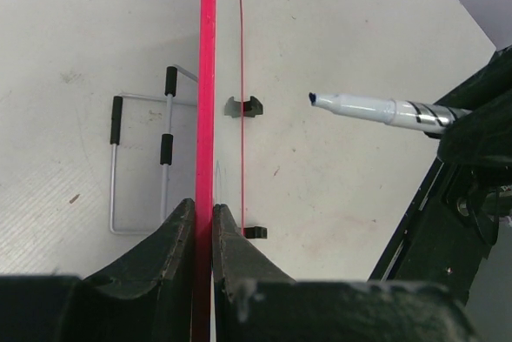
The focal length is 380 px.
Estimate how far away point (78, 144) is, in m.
0.394
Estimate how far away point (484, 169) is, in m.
0.588
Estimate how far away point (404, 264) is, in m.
0.530
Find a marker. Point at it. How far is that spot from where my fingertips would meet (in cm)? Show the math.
Where the fingertips would meet: at (204, 210), depth ~ 14.9 cm
Marker: at (405, 114), depth ~ 13.9 cm
Forward = object depth - fingertip depth = 13.9 - 14.9 = -1.0 cm
Right of the fingertips ~ 7.5 cm
Down from the fingertips ~ -3.6 cm
Total distance = sqrt(forward**2 + right**2 + down**2) = sqrt((-1.0)**2 + 7.5**2 + (-3.6)**2) = 8.4 cm
